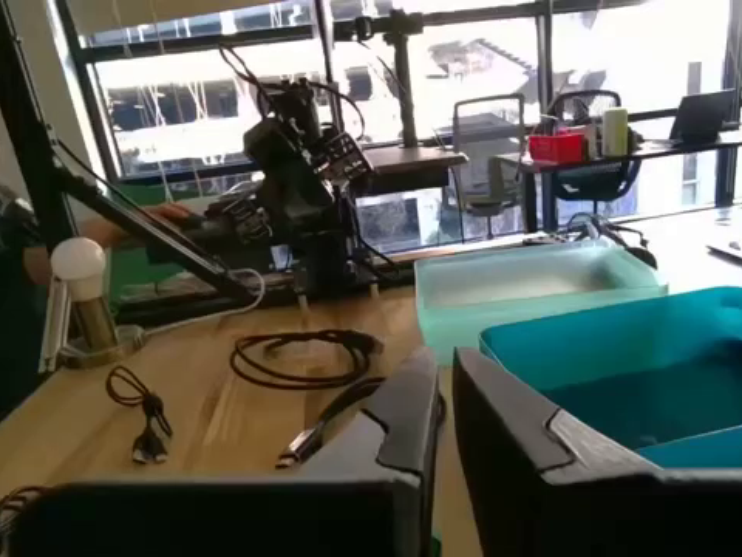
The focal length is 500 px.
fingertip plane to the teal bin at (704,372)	291 mm
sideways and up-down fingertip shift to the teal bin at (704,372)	right 257 mm, down 178 mm
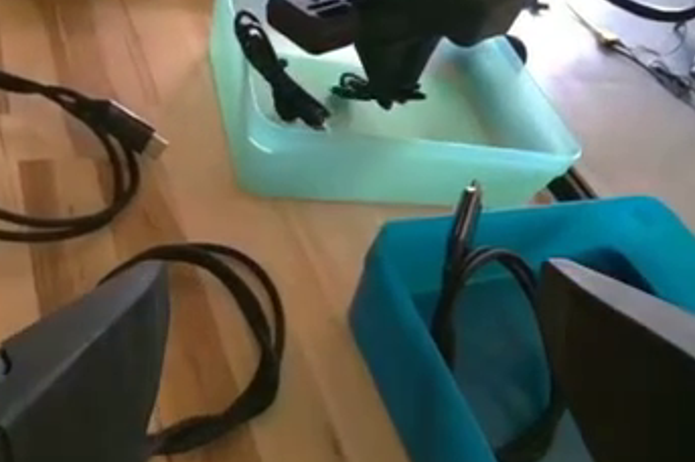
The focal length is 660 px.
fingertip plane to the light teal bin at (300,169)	295 mm
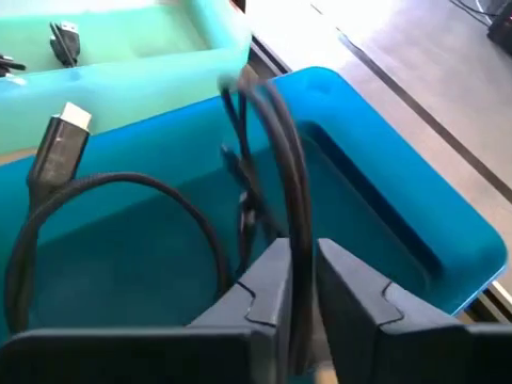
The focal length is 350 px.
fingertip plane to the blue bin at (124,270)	92 mm
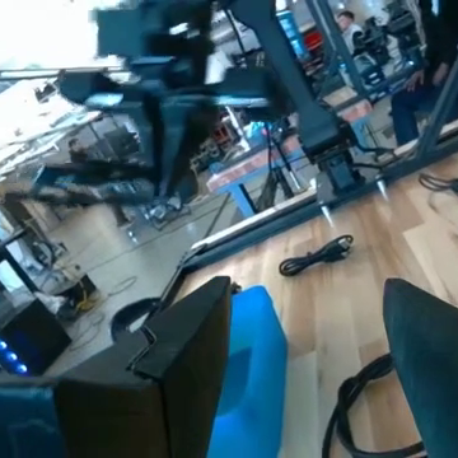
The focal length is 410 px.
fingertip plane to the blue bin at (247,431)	141 mm
